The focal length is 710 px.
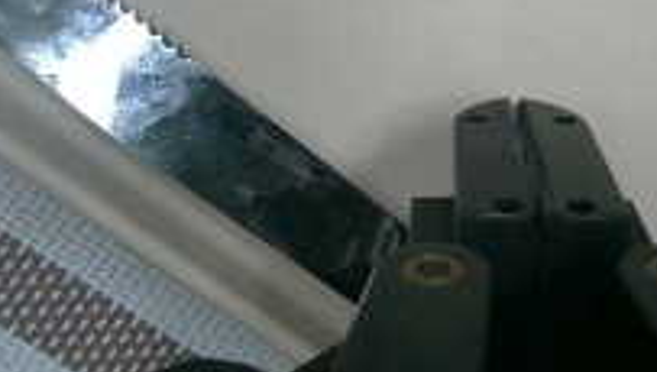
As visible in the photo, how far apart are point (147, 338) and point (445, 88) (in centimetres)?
5.9

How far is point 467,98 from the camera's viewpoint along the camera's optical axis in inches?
4.31

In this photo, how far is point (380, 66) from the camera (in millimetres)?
110

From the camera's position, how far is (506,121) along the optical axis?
10.0 cm

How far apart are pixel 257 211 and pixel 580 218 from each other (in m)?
0.052

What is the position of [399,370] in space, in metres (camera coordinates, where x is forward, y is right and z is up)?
(0.060, 0.006, -0.016)

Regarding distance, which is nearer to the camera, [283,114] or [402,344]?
[402,344]

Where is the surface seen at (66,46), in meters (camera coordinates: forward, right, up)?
(0.110, -0.037, 0.020)

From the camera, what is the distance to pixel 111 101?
0.110 m

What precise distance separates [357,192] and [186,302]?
0.030 m

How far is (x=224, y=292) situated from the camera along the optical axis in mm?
109

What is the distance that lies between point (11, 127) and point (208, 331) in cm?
4.0

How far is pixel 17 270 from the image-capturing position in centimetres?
11.1

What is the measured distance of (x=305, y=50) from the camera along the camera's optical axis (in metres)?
0.110

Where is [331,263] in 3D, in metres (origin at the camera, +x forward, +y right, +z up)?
(0.110, 0.001, -0.012)

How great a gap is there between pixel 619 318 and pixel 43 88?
0.281ft

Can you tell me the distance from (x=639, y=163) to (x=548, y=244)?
1.72 inches

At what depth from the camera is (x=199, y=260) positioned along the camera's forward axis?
10.8 cm

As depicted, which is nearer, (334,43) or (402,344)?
(402,344)

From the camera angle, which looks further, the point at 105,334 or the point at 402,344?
the point at 105,334

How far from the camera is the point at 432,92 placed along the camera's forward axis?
0.109m
